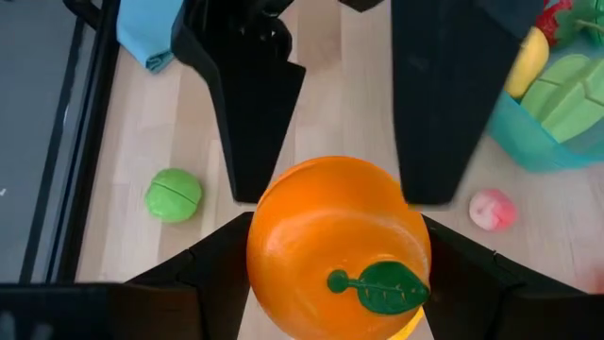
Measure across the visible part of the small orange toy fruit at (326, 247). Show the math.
True size ≈ 4.7 cm
Edge pixels: (247, 247), (430, 247)
Apparent size = 430 - 247 = 183 px
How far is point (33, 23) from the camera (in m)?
1.78
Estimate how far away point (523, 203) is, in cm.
23.8
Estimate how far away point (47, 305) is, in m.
0.04
